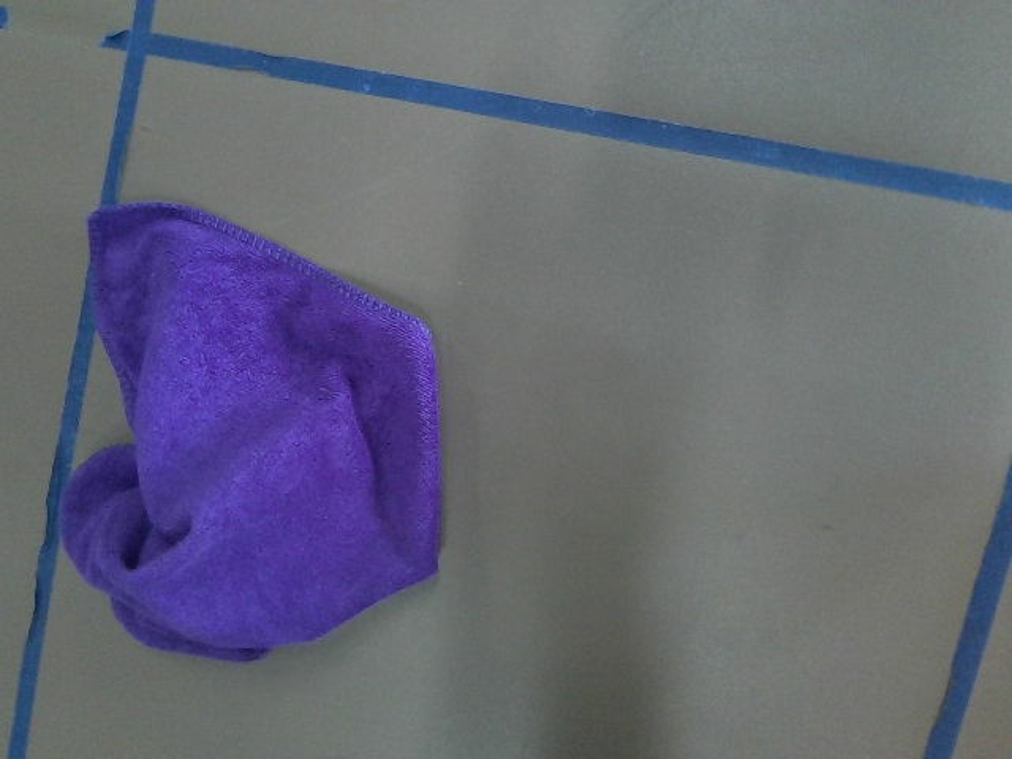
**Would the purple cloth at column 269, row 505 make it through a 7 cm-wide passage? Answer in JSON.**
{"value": false}

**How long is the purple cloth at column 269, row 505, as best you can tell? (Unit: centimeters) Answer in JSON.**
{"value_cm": 19.0}

